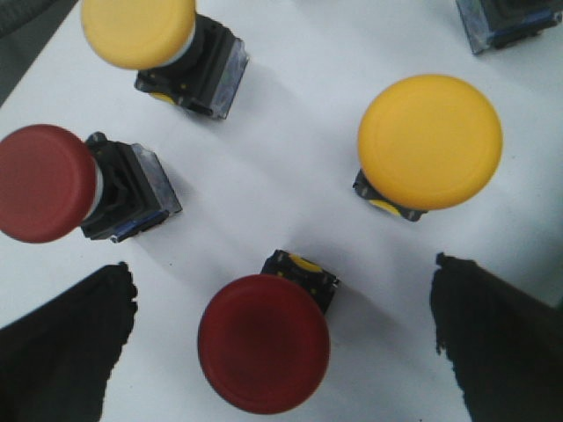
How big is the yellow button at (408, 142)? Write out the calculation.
Real span ~ 3.8 cm
Opposite edges: (358, 142), (501, 142)
Span in the image = 501 - 358 = 143 px
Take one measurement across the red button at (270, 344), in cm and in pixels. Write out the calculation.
Real span ~ 3.8 cm
Opposite edges: (198, 344), (329, 344)
Span in the image = 329 - 198 = 131 px
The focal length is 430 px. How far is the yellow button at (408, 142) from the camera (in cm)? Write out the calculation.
Depth = focal length * real span / span in the image = 430 * 3.8 / 143 = 11.4 cm
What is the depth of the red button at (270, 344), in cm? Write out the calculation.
Depth = focal length * real span / span in the image = 430 * 3.8 / 131 = 12.5 cm
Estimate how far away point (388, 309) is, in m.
0.19
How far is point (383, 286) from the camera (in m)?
0.19
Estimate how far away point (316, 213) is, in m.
0.20
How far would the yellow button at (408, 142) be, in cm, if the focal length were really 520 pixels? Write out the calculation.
Depth = focal length * real span / span in the image = 520 * 3.8 / 143 = 13.8 cm
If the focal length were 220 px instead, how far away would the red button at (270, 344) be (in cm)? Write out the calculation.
Depth = focal length * real span / span in the image = 220 * 3.8 / 131 = 6.4 cm
